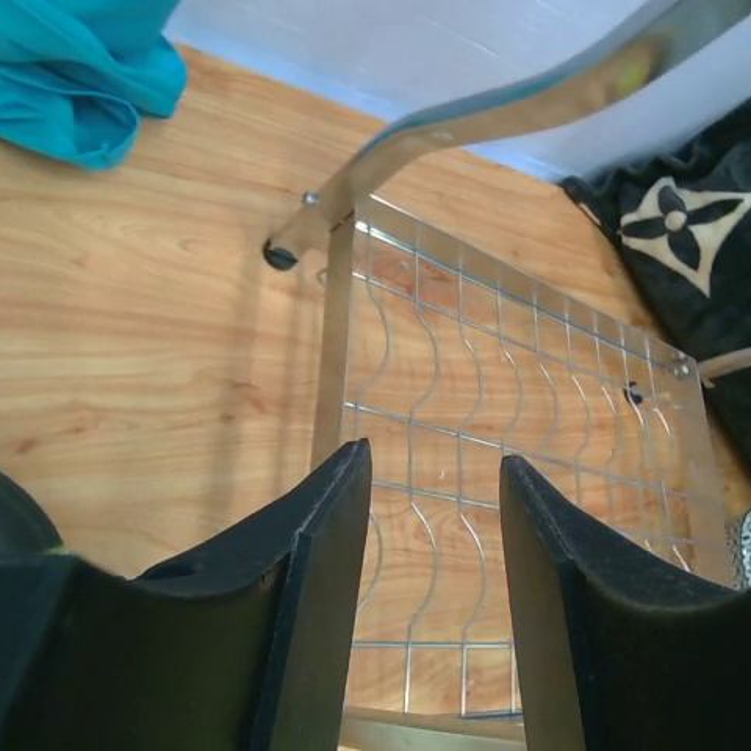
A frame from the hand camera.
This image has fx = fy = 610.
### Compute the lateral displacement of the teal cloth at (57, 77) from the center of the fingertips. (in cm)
18.9cm to the left

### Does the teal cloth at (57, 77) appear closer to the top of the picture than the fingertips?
yes

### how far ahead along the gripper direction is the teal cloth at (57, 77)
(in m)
0.219m

